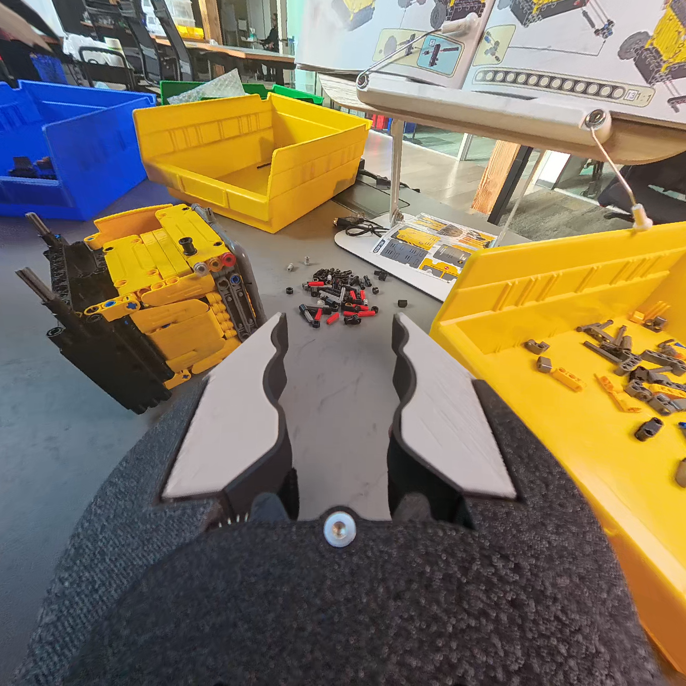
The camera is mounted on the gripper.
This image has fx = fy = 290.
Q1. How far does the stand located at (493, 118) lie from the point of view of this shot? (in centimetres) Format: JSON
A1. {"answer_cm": 23.1}

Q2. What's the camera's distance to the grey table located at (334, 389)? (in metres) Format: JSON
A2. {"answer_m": 0.223}

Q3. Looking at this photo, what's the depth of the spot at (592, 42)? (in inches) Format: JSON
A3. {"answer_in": 7.8}

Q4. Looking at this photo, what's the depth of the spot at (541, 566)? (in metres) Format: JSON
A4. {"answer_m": 0.050}

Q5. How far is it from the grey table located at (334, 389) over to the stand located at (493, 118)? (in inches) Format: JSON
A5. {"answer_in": 9.9}

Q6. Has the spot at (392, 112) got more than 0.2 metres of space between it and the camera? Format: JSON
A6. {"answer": true}

